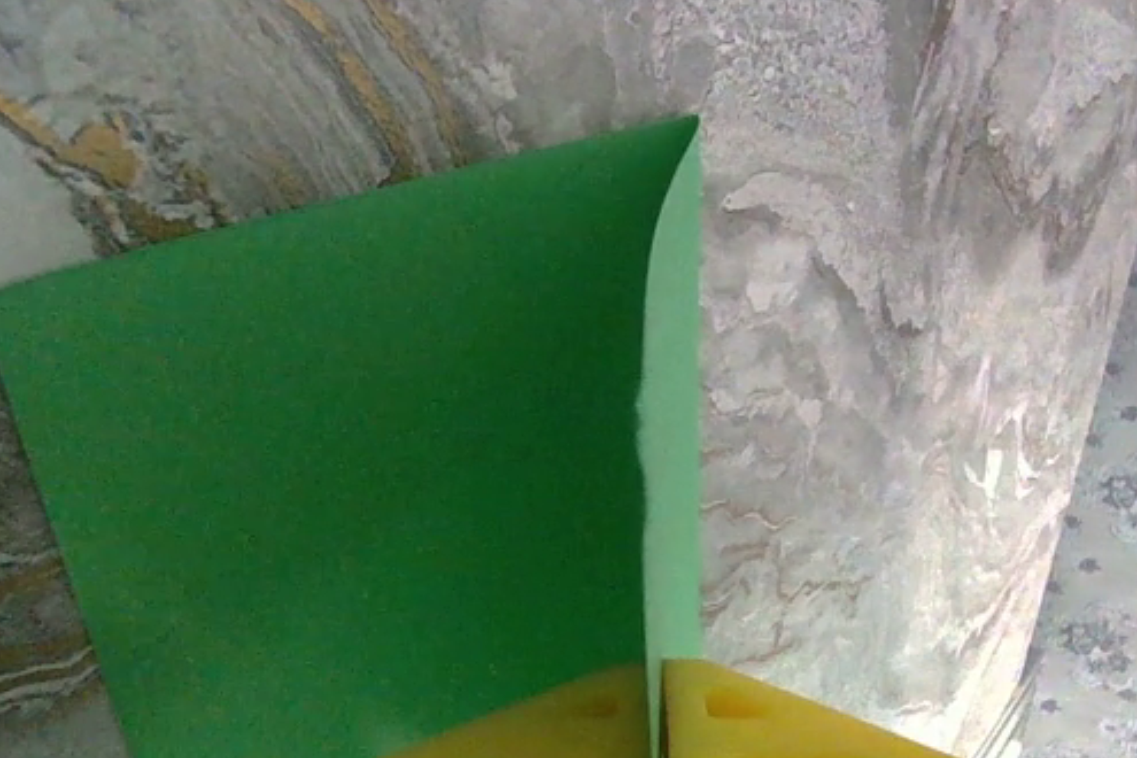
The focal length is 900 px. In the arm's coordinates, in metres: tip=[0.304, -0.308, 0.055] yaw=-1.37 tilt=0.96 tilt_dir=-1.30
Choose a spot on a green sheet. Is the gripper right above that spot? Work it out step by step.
Green sheet: at (336, 437)
Where the gripper would land: (501, 630)
Error right in the image ≈ -0.013 m
Error up in the image ≈ 0.028 m
Image right, in the arm's axes = (cos(yaw), sin(yaw)) = (cos(-1.37), sin(-1.37)) = (0.199, -0.980)
Image up, in the arm's axes = (-sin(yaw), cos(yaw)) = (0.980, 0.199)
Move = error right · image right + error up · image up = -0.013 · (0.199, -0.980) + 0.028 · (0.980, 0.199) = (0.025, 0.018) m
Goal = tip + move = (0.304, -0.308) + (0.025, 0.018) = (0.329, -0.290) m
Distance to move = √(0.025² + 0.018²) = 0.031 m
Lined up (within 0.02 m)? 0.031 ≥ 0.02, so no
